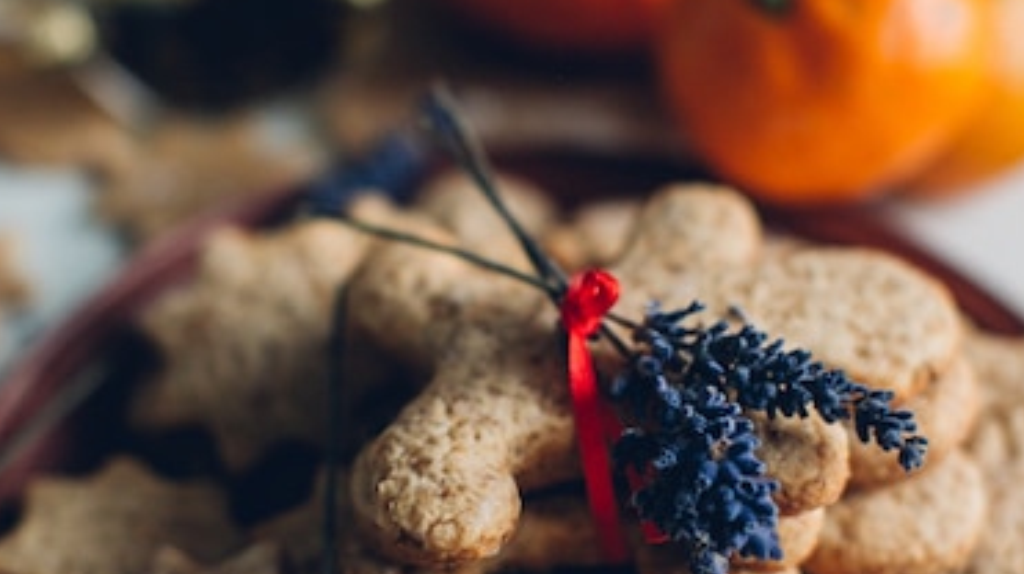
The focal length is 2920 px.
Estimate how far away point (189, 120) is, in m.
0.643
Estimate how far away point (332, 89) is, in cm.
65.3
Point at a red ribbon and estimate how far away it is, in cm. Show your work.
Location: (592, 401)
Edge pixels: (583, 271), (608, 561)
Size in pixels = sqrt((608 - 583)^2 + (561 - 271)^2) = 291 px
True size: about 4.6 cm
Depth = focal length * true size / size in pixels = 2920 * 4.6 / 291 = 46.2 cm
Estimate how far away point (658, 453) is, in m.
0.443
